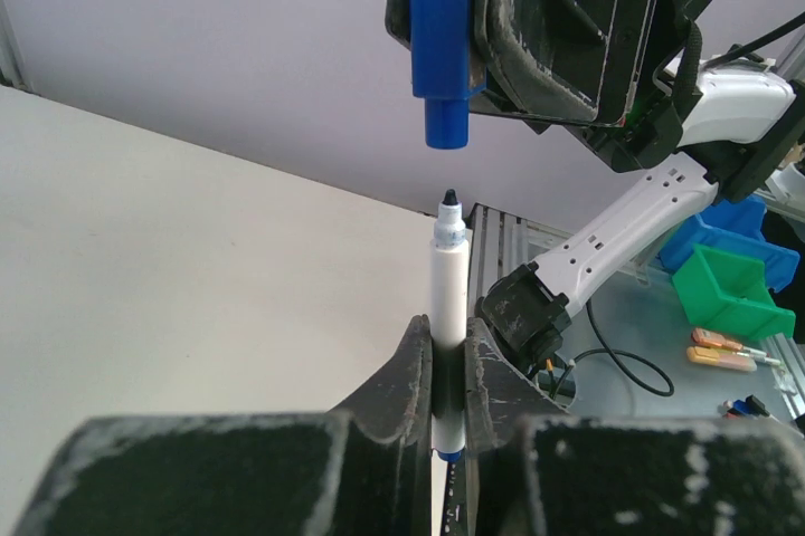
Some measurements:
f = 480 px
Give the straight-line distance between the small dark blue plastic cap at <445, 112> and the tool tip. In meters, please. Use a full sentence. The straight-line distance between the gripper tips and the small dark blue plastic cap at <445, 112> is 0.074 meters.
